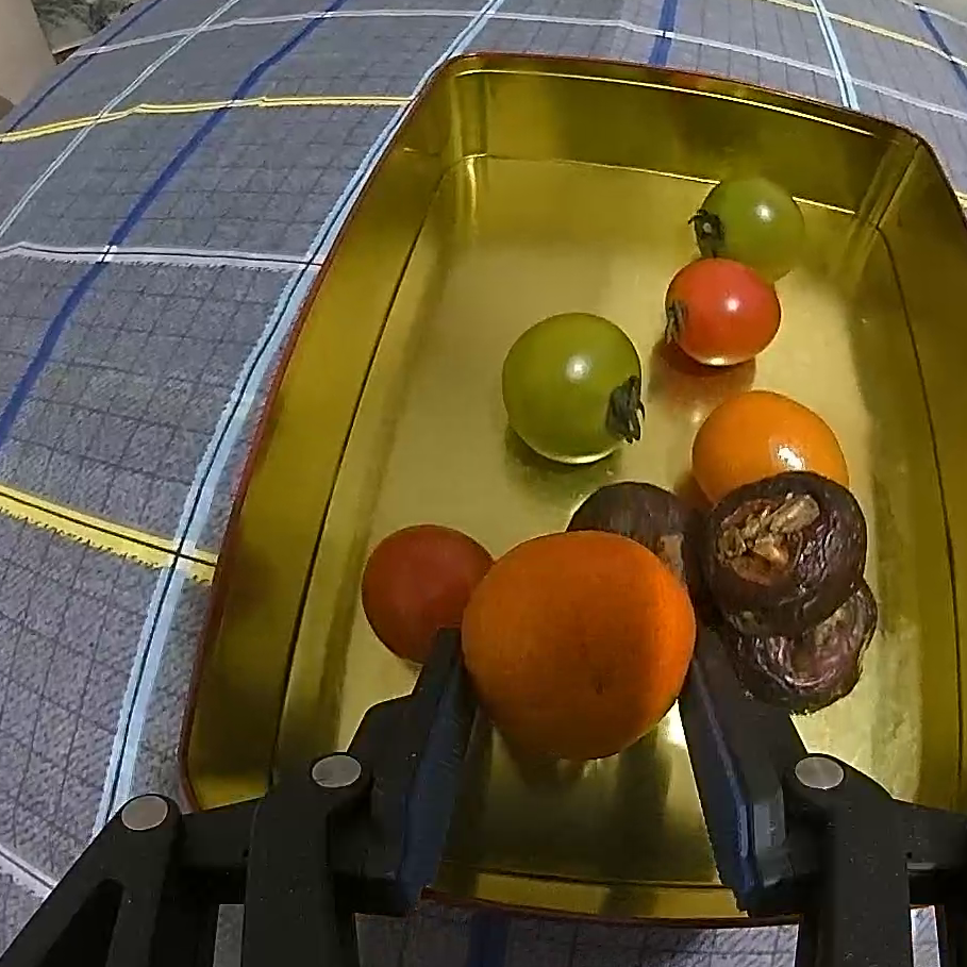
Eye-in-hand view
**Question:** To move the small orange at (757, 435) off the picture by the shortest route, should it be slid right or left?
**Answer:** right

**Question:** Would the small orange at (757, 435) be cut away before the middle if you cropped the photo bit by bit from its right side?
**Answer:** yes

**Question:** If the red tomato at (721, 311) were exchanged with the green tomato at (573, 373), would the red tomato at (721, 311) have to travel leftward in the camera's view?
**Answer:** yes

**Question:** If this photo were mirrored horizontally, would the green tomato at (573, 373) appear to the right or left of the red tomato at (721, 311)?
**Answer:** right

